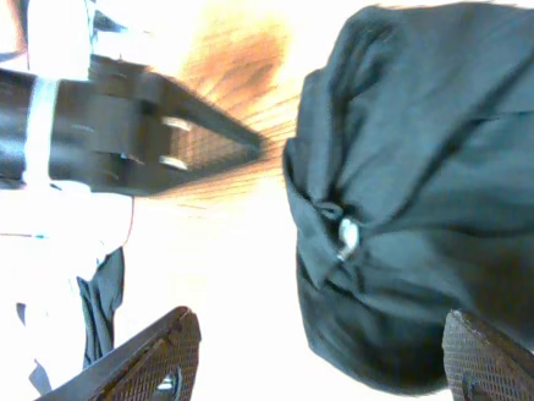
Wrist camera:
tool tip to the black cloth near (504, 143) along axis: 6.1 inches
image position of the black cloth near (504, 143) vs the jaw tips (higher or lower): higher
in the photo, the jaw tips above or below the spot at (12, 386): above
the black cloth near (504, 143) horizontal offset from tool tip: right 4.3 inches
